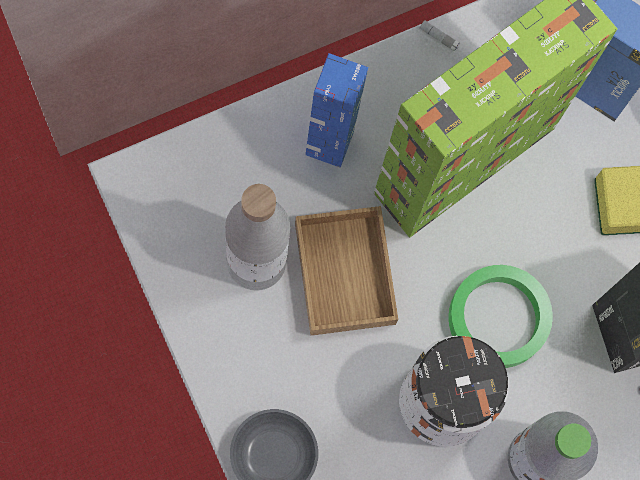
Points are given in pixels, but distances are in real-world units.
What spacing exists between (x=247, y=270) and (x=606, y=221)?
1.217 feet

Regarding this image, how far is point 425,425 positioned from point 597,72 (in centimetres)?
39.6

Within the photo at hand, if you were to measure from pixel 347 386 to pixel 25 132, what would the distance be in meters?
1.200

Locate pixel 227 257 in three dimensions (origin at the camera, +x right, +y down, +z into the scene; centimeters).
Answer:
(-9.0, 1.7, 148.2)

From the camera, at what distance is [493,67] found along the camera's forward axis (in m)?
1.303

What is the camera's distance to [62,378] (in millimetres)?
2449

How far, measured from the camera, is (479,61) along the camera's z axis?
4.278ft

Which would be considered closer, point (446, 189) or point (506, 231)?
point (446, 189)

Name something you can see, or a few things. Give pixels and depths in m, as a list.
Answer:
- box (489, 109): 1.294 m
- jar (453, 391): 1.377 m

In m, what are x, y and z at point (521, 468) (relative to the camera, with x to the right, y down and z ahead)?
(0.191, 0.217, 1.447)

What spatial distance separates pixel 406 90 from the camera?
1.592m

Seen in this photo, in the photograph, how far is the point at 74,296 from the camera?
8.144 ft

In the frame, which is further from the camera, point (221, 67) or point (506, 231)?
point (221, 67)

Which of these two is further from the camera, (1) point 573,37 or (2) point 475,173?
(2) point 475,173

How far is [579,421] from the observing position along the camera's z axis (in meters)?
1.392

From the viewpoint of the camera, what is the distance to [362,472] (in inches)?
58.80

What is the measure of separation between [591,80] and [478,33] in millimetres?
139

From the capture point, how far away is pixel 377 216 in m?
1.537
